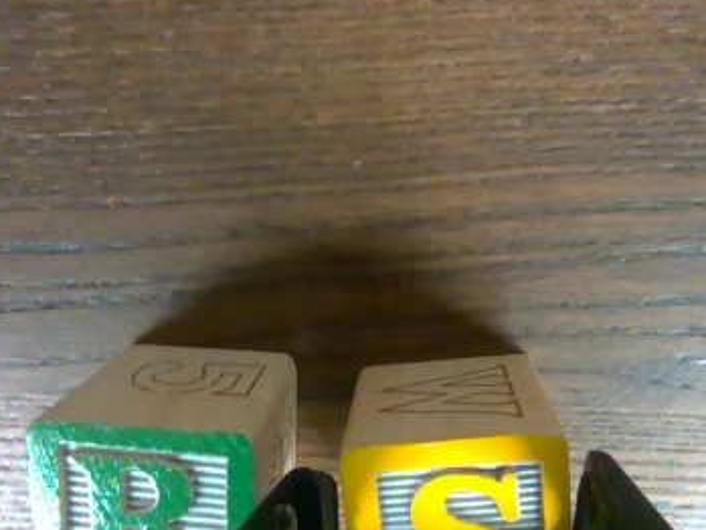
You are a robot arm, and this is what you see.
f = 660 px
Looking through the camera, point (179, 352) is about 11.6 centimetres away.
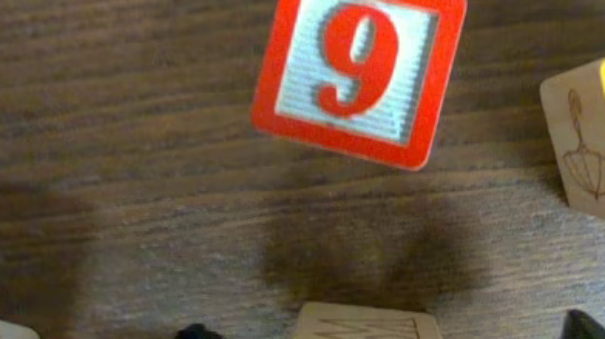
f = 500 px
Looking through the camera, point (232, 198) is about 11.7 centimetres away.
